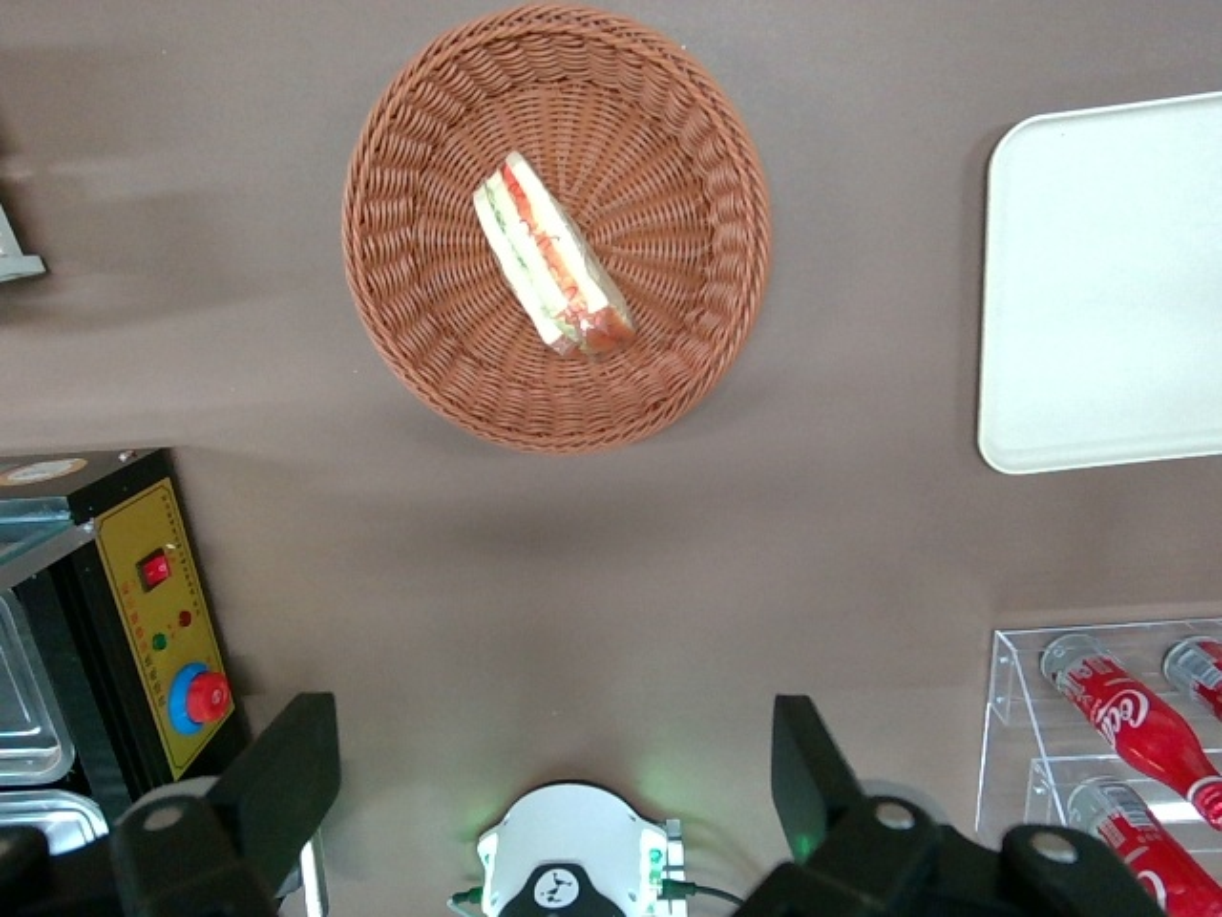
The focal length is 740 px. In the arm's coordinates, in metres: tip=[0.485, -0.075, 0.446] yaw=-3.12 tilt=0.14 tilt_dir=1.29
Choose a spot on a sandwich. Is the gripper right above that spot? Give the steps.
Sandwich: pixel (550, 255)
Where the gripper would land: (619, 372)
Error right in the image ≈ -0.039 m
Error up in the image ≈ 0.090 m
Image right, in the arm's axes = (cos(yaw), sin(yaw)) = (cos(-3.12), sin(-3.12)) = (-1.000, -0.022)
Image up, in the arm's axes = (-sin(yaw), cos(yaw)) = (0.022, -1.000)
Move = error right × image right + error up × image up = -0.039 × (-1.000, -0.022) + 0.090 × (0.022, -1.000) = (0.041, -0.089) m
Goal = tip + move = (0.485, -0.075) + (0.041, -0.089) = (0.526, -0.164) m
Length of the move = √(0.041² + (-0.089)²) = 0.098 m
Lined up (within 0.02 m)? 0.098 ≥ 0.02, so no
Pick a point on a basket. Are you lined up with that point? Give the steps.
Basket: pixel (421, 344)
Where the gripper would land: (619, 372)
Error right in the image ≈ -0.146 m
Error up in the image ≈ 0.026 m
Image right, in the arm's axes = (cos(yaw), sin(yaw)) = (cos(-3.12), sin(-3.12)) = (-1.000, -0.022)
Image up, in the arm's axes = (-sin(yaw), cos(yaw)) = (0.022, -1.000)
Move = error right × image right + error up × image up = -0.146 × (-1.000, -0.022) + 0.026 × (0.022, -1.000) = (0.147, -0.023) m
Goal = tip + move = (0.485, -0.075) + (0.147, -0.023) = (0.632, -0.098) m
Length of the move = √(0.147² + (-0.023)²) = 0.149 m
Lined up (within 0.02 m)? 0.149 ≥ 0.02, so no
